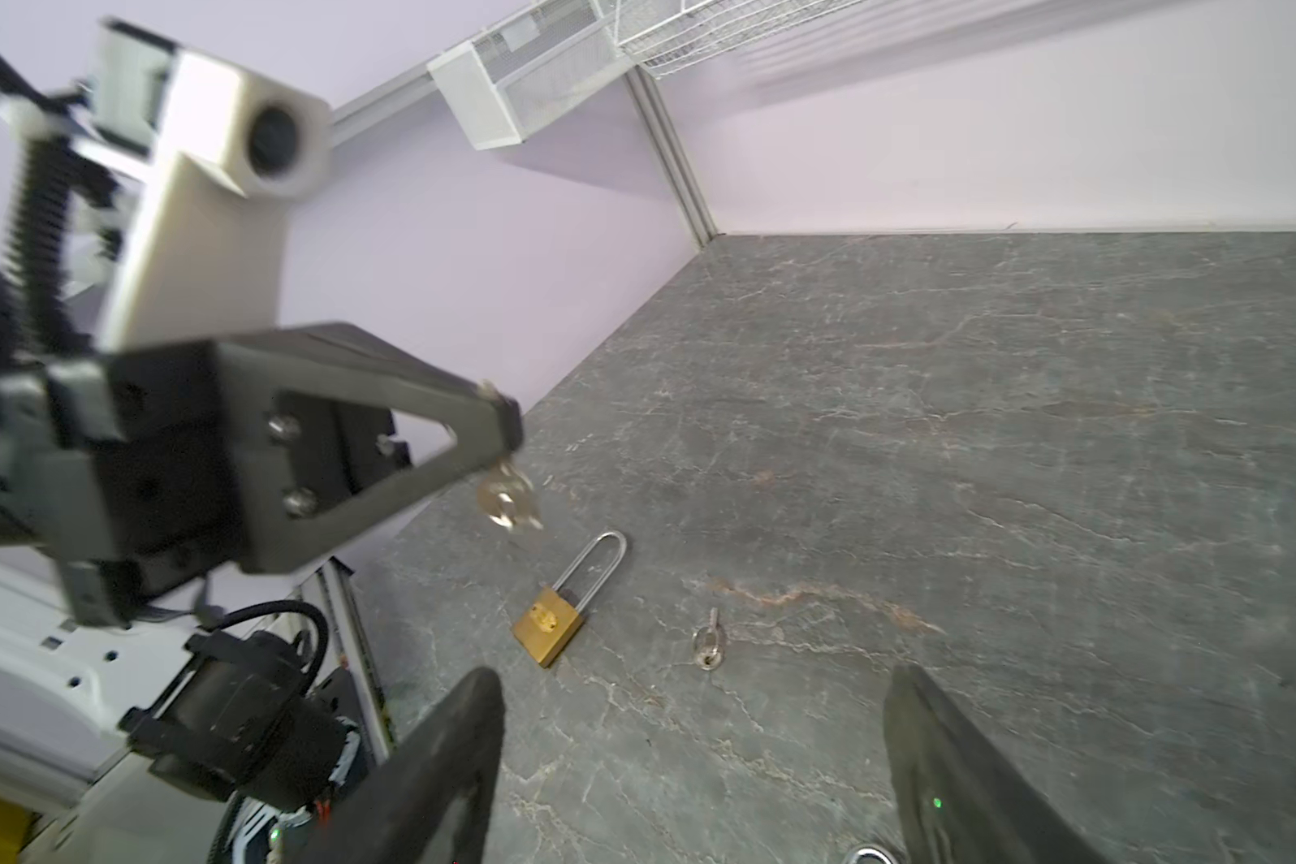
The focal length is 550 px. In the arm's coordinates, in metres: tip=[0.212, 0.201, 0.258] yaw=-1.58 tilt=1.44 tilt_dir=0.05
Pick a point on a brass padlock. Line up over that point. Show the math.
Brass padlock: at (551, 619)
Spot straight below the gripper: below the image
Gap right in the image ≈ -0.229 m
Gap up in the image ≈ 0.215 m
Image right, in the arm's axes = (cos(yaw), sin(yaw)) = (cos(-1.58), sin(-1.58)) = (-0.009, -1.000)
Image up, in the arm's axes = (-sin(yaw), cos(yaw)) = (1.000, -0.009)
Move = gap right × image right + gap up × image up = -0.229 × (-0.009, -1.000) + 0.215 × (1.000, -0.009) = (0.217, 0.227) m
Target = tip + move = (0.212, 0.201) + (0.217, 0.227) = (0.429, 0.428) m
Length of the move = √(0.217² + 0.227²) = 0.314 m
Already lined up (within 0.02 m)? 0.314 ≥ 0.02, so no
